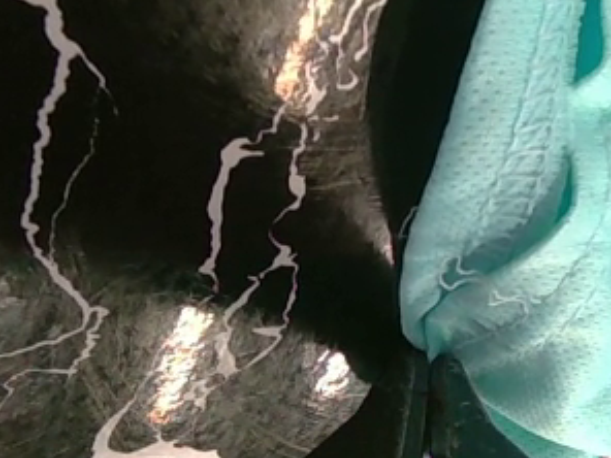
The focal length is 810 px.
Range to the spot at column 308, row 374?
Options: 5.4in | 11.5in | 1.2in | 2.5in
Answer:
5.4in
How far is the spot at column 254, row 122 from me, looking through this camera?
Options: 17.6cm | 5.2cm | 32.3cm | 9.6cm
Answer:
9.6cm
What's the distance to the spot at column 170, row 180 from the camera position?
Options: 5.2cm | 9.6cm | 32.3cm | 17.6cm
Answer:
9.6cm
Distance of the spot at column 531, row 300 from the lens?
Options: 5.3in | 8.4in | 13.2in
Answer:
5.3in
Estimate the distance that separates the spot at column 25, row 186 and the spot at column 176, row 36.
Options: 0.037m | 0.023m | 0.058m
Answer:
0.023m
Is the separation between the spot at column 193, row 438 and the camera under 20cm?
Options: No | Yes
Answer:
Yes
